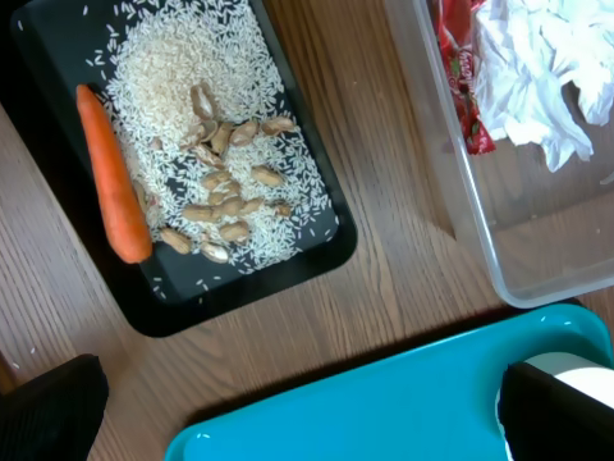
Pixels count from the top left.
1. Gripper needs to face the black tray @ (35, 87). What's the shift across and up/down? [centimeters]
In its own frame, the gripper should go toward the black tray @ (35, 87) by 19.7 cm left and 3.5 cm up.
2. Should the hand be moved left or right to match up with the rice @ (196, 45)?
Measured against the claw, the rice @ (196, 45) lies left.
3. Determine the lateral and vertical displacement of the end effector required to align it with the red wrapper @ (454, 18) in the end effector's frame. [centimeters]
In the plane at right angles to the fingers, the tool must move to align with the red wrapper @ (454, 18) by 9.8 cm right and 7.9 cm up.
4. Distance between end-effector fingertips and the carrot @ (125, 228)? [centimeters]
The gap from the gripper tips to the carrot @ (125, 228) is around 25.4 cm.
